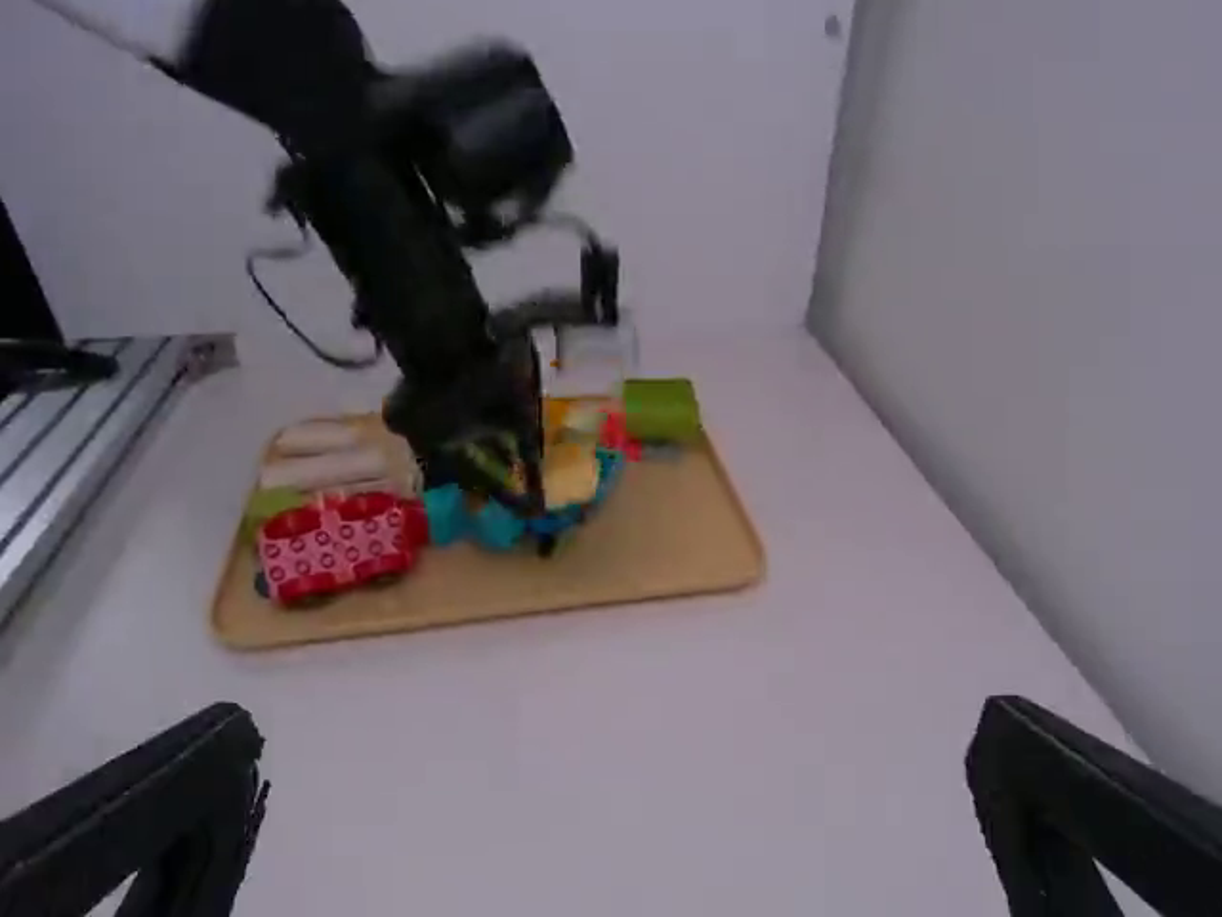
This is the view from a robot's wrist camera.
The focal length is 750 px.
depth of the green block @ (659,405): 639 mm.
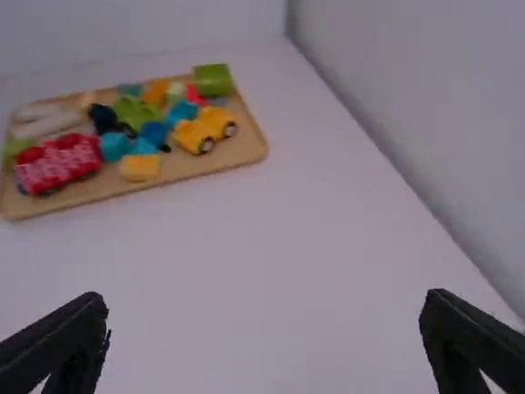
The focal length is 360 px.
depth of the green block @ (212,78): 616 mm.
